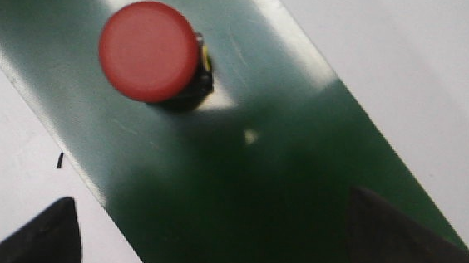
Input: How broad is the red button @ <148, 41> in centimetres? Roughly is fine.
Output: 3 cm
